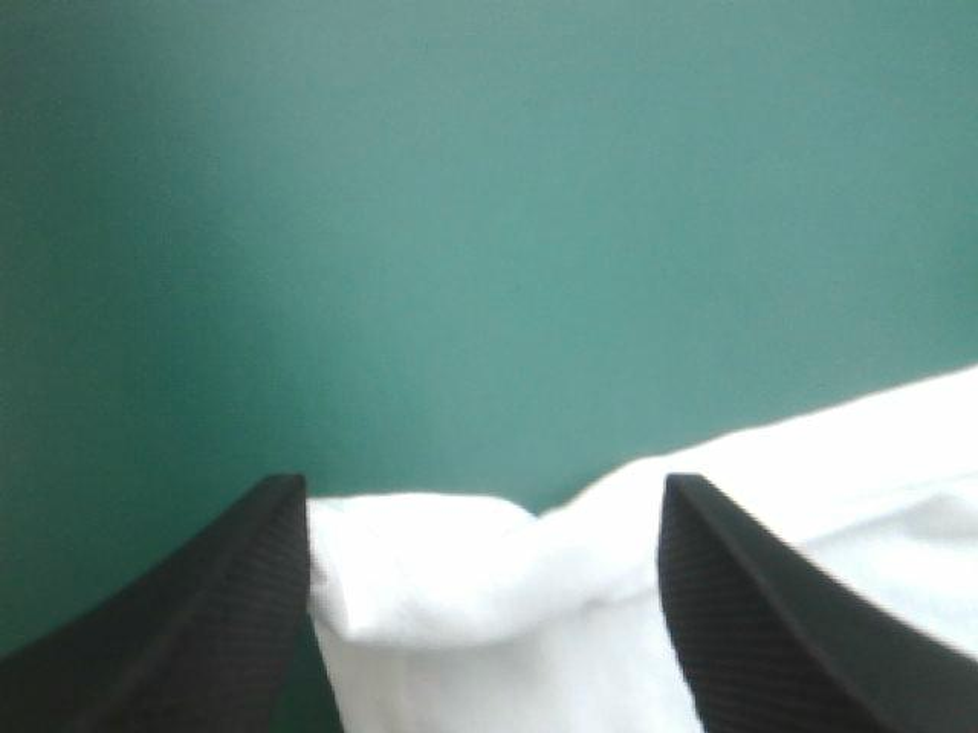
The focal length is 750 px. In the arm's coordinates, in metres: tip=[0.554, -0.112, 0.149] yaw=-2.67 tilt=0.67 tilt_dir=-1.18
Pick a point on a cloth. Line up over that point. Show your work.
Cloth: at (469, 614)
Going straight down, the gripper lands at: (472, 541)
Gap right in the picture ≈ -0.001 m
Gap up in the picture ≈ -0.017 m
Picture right, in the arm's axes = (cos(yaw), sin(yaw)) = (cos(-2.67), sin(-2.67)) = (-0.891, -0.454)
Picture up, in the arm's axes = (-sin(yaw), cos(yaw)) = (0.454, -0.891)
Move = gap right * picture right + gap up * picture up = -0.001 * (-0.891, -0.454) + (-0.017) * (0.454, -0.891) = (-0.007, 0.016) m
Target = tip + move = (0.554, -0.112) + (-0.007, 0.016) = (0.547, -0.096) m
Length of the move = sqrt((-0.007)^2 + 0.016^2) = 0.017 m
Lined up before moving (within 0.02 m)? 0.017 < 0.02, so yes
